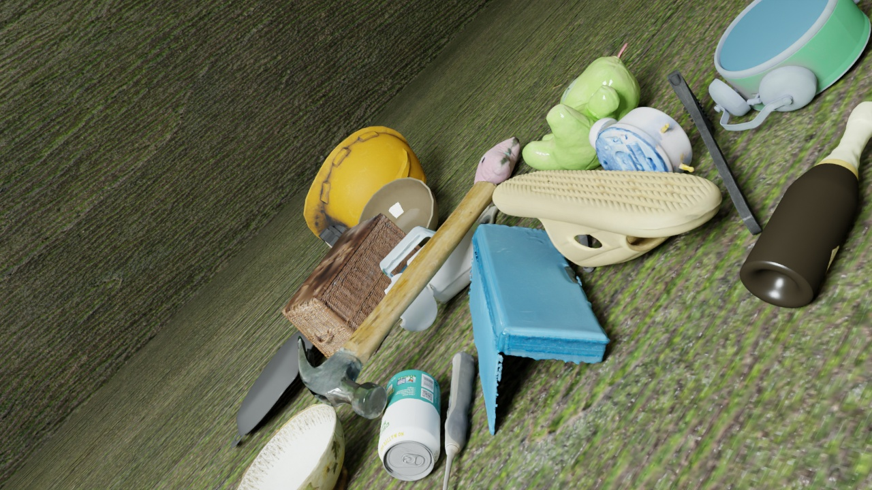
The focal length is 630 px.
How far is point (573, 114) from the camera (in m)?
0.760
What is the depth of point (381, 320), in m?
0.667
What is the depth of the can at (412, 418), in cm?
58.3
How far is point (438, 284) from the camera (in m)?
0.719
